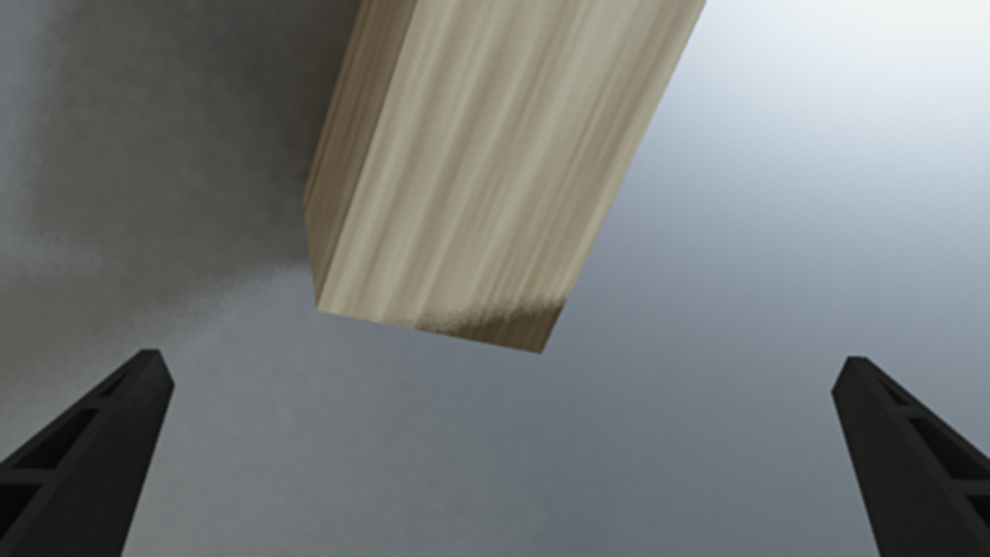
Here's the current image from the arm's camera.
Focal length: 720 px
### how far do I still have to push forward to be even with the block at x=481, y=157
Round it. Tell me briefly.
Approx. 2 cm.

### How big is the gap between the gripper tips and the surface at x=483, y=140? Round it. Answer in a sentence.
The fingertips are 4 cm from the surface at x=483, y=140.

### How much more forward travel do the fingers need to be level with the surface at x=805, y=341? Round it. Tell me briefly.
Around 8 cm to go.

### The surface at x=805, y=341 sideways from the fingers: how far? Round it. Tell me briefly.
Best guess: 10 cm to the right.

